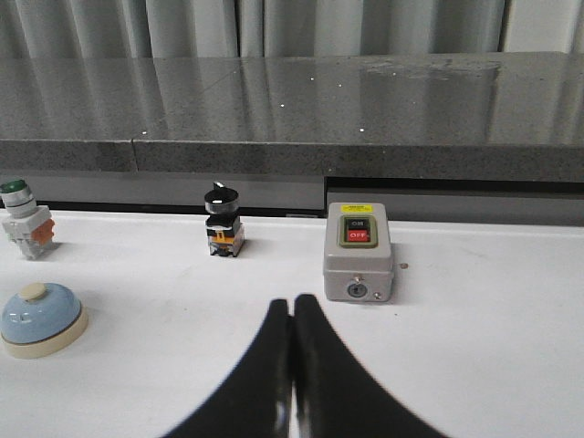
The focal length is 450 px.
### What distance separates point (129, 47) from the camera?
~114 cm.

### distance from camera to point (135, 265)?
~47 cm.

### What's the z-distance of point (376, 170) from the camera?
~49 cm.

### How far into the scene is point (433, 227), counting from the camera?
~51 cm.

